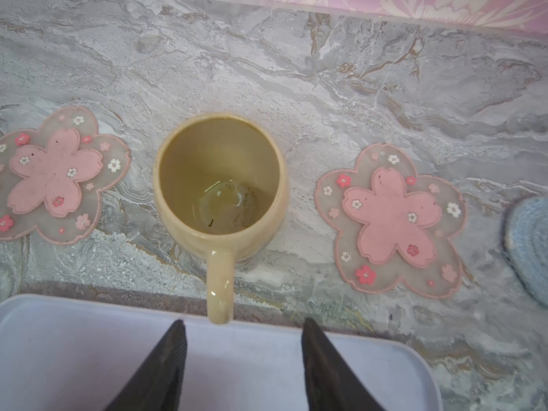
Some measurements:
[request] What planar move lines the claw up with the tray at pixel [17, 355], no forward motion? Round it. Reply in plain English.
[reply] 0.19 m left and 0.11 m down to line up with the tray at pixel [17, 355].
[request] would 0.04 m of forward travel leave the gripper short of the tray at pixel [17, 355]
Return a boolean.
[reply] true
